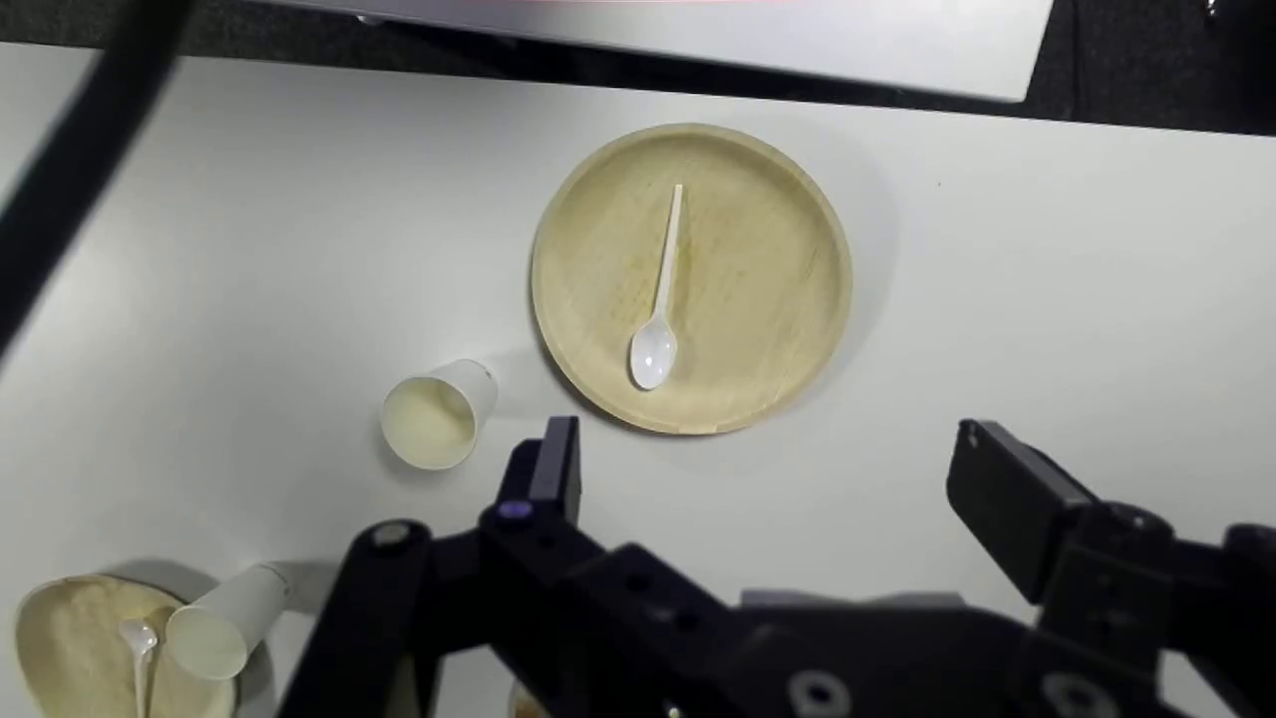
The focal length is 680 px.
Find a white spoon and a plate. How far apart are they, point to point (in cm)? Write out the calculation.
White spoon: pixel (653, 353), depth ≈ 56.1 cm
Plate: pixel (768, 290), depth ≈ 55.0 cm
Gap in the image plane ≈ 10.5 cm
Depth gap = 56.1 - 55.0 = 1.1 cm
Distance = √(gap in the image plane² + depth gap²) = √(10.5² + 1.1²) = 10.6 cm
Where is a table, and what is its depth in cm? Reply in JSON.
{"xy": [270, 239], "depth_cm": 59.3}
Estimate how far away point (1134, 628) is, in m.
0.08
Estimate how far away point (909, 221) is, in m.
0.53
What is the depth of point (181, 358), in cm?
63.5
